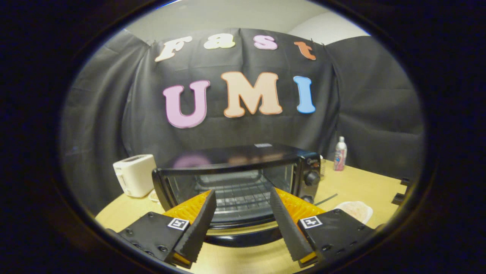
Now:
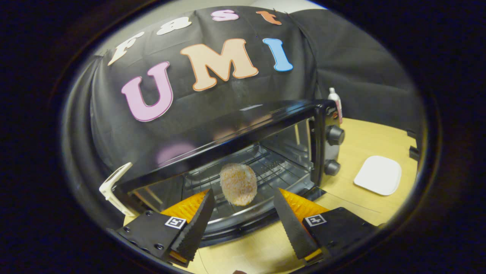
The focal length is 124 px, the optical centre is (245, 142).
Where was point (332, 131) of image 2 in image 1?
[309, 175]
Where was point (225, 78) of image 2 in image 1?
[252, 111]
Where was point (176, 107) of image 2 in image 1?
[205, 124]
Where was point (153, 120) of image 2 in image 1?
[183, 128]
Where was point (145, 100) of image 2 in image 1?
[181, 108]
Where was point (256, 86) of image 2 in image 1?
[277, 123]
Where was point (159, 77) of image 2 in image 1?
[199, 93]
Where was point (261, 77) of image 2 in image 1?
[284, 116]
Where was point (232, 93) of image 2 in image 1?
[254, 125]
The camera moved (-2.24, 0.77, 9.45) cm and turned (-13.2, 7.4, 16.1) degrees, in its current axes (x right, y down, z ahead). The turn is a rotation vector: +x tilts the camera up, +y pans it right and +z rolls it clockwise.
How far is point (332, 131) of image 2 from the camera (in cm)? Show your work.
In image 1: (309, 175)
Lens distortion: too large to triangulate
Estimated depth ≈ 15.7 cm
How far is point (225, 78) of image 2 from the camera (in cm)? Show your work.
In image 1: (252, 111)
Lens distortion: too large to triangulate
Estimated depth ≈ 52.3 cm
